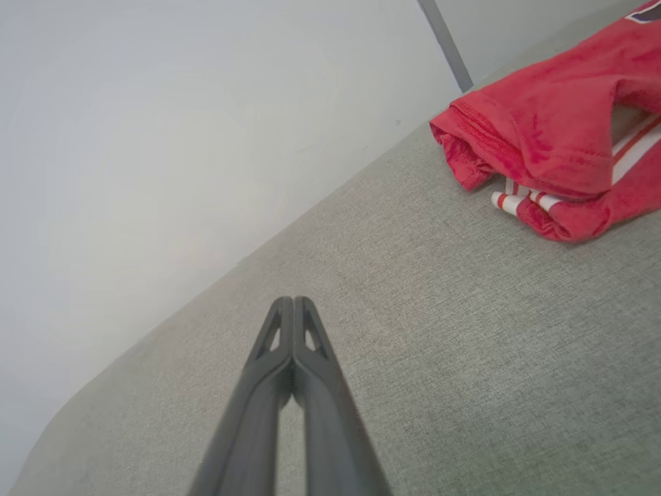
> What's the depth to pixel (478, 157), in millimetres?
248 mm
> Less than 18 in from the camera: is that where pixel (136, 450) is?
yes
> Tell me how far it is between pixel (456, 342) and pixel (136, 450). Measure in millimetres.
293 mm
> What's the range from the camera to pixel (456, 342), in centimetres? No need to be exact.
19 cm
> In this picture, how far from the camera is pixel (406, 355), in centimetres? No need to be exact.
20 cm
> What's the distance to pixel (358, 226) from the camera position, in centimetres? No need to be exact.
32 cm
